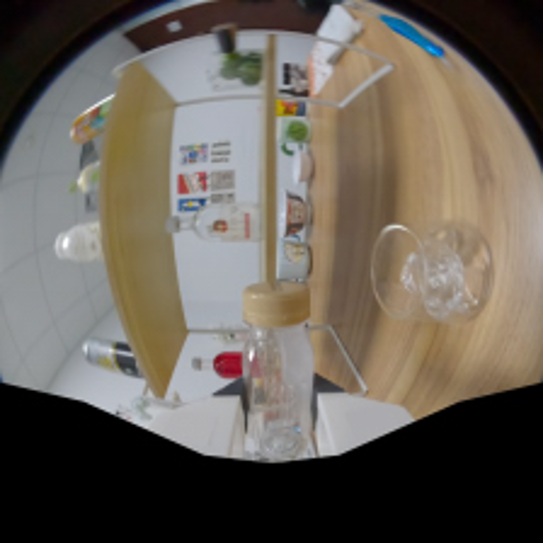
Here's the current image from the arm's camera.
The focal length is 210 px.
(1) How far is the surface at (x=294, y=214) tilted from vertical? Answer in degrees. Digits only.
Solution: 30
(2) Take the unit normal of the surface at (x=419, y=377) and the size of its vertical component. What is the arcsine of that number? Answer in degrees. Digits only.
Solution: 90
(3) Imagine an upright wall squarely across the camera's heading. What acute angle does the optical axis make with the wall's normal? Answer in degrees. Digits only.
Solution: 5
